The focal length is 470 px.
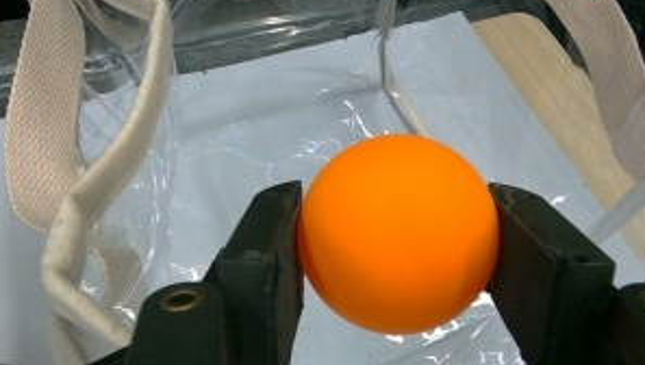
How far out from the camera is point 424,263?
0.262 feet

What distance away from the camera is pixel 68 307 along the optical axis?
0.078m

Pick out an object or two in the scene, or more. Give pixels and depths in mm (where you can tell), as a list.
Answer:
- clear bag [92,205]
- orange ball [398,231]: 80 mm

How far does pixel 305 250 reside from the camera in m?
0.089

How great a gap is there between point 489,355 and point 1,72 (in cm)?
131.4

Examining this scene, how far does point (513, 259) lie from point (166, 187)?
28.3cm

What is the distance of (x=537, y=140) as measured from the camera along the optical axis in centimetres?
38.3

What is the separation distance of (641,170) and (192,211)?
0.264 meters

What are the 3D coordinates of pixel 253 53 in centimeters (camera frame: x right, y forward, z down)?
(-5.5, 38.8, -10.4)

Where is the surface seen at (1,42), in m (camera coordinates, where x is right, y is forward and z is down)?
(-0.799, 1.237, -0.349)

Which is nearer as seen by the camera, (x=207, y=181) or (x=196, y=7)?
(x=196, y=7)

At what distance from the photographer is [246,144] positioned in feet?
1.174

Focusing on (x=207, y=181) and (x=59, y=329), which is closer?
(x=59, y=329)

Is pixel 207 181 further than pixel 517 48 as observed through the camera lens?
No

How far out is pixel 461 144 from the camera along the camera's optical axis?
1.212ft

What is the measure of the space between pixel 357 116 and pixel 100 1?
235mm

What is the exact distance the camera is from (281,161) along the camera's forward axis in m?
0.352

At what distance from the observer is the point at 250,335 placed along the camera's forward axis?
0.242ft
